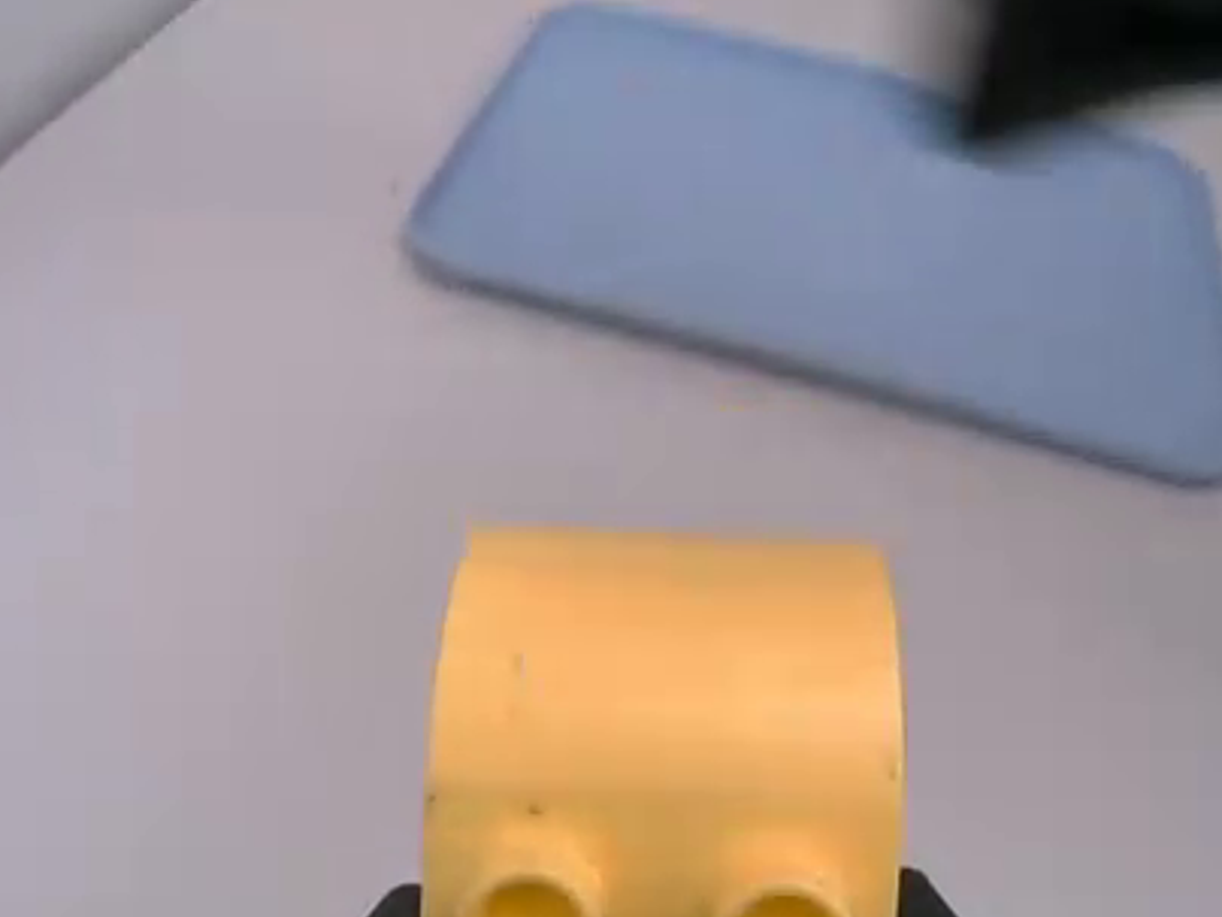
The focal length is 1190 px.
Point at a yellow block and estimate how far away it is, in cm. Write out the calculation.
Position in the image: (666, 736)
Endpoints: (426, 880), (894, 895)
Size in pixels = sqrt((894 - 426)^2 + (895 - 880)^2) = 468 px
True size ≈ 3.1 cm
Distance from the camera = focal length * true size / size in pixels = 1190 * 3.1 / 468 = 7.9 cm
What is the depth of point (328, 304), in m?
0.487
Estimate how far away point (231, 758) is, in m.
0.348
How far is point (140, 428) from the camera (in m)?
0.427
